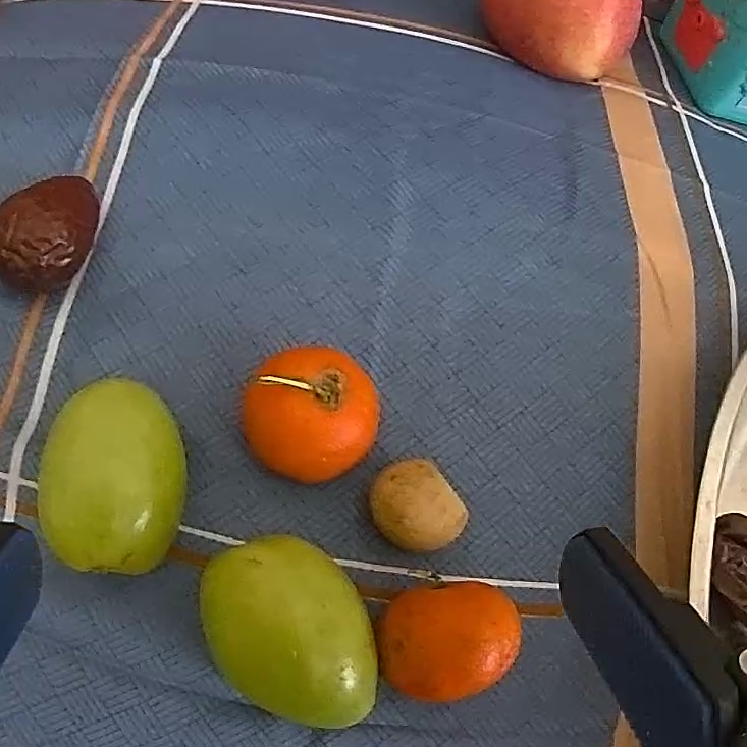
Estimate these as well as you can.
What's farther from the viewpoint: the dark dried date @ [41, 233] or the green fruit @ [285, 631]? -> The dark dried date.
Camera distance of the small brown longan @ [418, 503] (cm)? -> ~14.9 cm.
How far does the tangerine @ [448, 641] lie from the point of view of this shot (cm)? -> ~12.9 cm.
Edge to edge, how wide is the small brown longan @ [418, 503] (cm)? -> ~2.2 cm.
